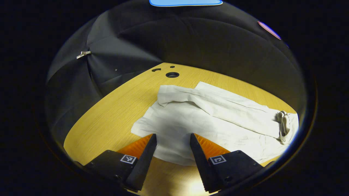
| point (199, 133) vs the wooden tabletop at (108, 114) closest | Point (199, 133) |
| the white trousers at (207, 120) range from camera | 166 mm |
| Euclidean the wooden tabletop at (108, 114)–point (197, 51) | 399 mm |
